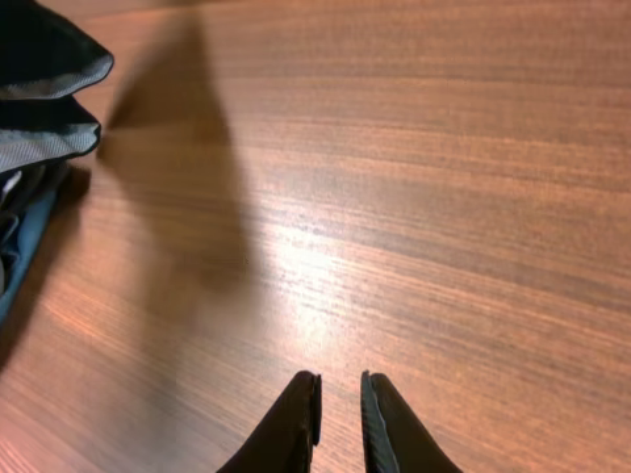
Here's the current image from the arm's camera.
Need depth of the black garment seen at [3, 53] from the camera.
21.7 cm
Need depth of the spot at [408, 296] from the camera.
27.1 cm
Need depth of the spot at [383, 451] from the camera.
6.4 cm
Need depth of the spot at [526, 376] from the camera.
22.5 cm
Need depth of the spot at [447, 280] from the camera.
26.2 cm
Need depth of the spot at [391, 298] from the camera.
27.6 cm
